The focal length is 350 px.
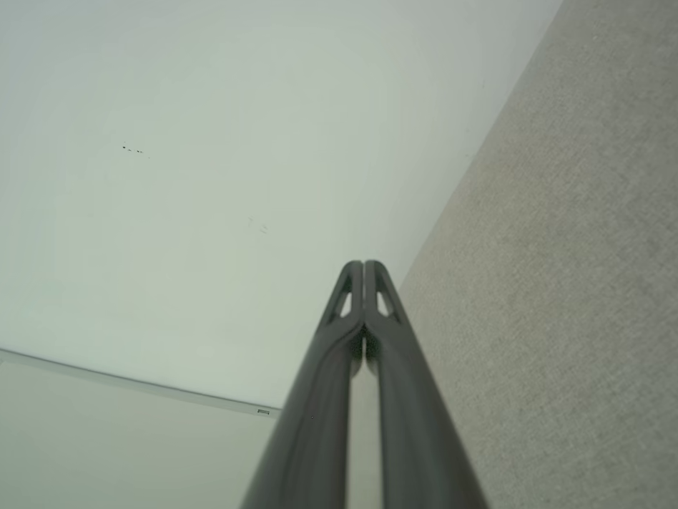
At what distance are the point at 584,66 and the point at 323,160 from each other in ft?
1.414

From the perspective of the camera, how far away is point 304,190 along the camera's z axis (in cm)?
65.3

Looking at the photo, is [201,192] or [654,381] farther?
[201,192]

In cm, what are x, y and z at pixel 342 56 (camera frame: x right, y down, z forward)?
(0.5, -29.5, 51.0)

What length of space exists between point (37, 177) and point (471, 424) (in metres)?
0.866

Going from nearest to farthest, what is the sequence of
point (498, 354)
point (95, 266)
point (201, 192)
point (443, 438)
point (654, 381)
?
point (443, 438)
point (654, 381)
point (498, 354)
point (201, 192)
point (95, 266)

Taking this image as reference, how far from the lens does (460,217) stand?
0.380 meters

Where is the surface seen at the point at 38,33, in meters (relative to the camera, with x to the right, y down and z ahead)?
(-0.463, -0.341, 0.534)

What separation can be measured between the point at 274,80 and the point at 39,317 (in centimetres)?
89.1

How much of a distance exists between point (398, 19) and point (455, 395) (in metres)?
0.483

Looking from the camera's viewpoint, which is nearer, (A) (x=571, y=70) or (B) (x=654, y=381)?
(B) (x=654, y=381)

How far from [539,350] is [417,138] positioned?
44.4 centimetres

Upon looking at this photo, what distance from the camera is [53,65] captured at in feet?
1.846

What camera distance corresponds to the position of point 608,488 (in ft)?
0.481

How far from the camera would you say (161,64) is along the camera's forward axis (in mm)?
547

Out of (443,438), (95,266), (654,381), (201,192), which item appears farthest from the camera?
(95,266)

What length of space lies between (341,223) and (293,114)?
21.8 centimetres

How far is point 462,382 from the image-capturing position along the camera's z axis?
27.7 cm

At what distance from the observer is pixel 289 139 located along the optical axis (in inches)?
23.51

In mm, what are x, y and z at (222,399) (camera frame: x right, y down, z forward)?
(-371, 460, 1136)

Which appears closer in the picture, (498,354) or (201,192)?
(498,354)

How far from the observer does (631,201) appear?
0.169 m

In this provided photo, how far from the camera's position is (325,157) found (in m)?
0.609
